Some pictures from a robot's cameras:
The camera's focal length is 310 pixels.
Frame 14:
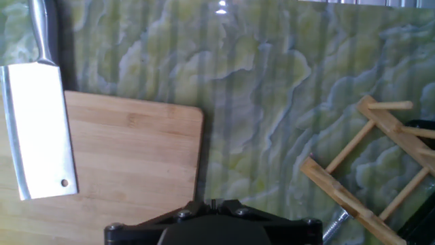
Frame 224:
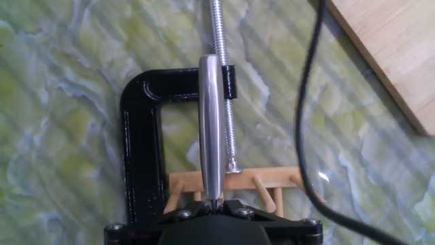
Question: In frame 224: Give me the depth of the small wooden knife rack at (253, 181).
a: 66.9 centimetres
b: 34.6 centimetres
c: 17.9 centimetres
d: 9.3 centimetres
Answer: b: 34.6 centimetres

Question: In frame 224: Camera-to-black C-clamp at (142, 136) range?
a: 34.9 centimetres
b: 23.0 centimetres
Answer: a: 34.9 centimetres

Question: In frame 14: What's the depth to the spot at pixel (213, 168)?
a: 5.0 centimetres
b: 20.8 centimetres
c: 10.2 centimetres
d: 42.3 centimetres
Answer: d: 42.3 centimetres

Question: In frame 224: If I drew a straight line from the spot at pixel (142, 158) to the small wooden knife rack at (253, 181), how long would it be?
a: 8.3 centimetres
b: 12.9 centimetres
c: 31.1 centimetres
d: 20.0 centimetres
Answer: b: 12.9 centimetres

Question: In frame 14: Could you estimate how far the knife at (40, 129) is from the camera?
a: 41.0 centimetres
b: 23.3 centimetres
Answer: a: 41.0 centimetres

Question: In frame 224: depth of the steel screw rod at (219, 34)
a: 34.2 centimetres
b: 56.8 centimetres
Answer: a: 34.2 centimetres

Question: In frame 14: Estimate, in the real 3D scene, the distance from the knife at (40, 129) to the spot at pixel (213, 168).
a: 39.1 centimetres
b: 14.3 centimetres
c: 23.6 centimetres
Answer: c: 23.6 centimetres

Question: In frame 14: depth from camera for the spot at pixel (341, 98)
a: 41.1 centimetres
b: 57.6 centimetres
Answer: a: 41.1 centimetres

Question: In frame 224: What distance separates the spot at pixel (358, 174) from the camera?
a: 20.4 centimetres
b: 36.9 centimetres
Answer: b: 36.9 centimetres

